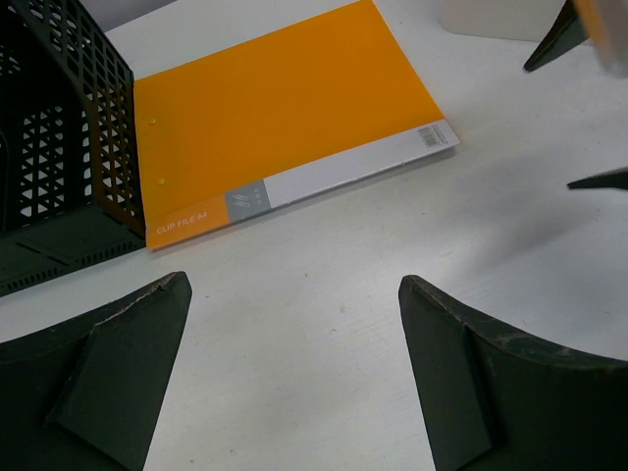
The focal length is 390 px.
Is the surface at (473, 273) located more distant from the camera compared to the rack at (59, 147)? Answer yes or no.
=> no
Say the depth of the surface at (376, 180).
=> about 37.2 cm
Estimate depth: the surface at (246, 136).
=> about 41.0 cm
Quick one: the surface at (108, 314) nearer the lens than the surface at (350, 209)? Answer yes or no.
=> yes
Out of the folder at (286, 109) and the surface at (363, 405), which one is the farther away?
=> the folder at (286, 109)
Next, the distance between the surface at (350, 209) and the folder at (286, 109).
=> about 13.9 cm
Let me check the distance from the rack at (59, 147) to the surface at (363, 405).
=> about 45.6 cm
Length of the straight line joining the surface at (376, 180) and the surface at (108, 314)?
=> about 30.8 cm
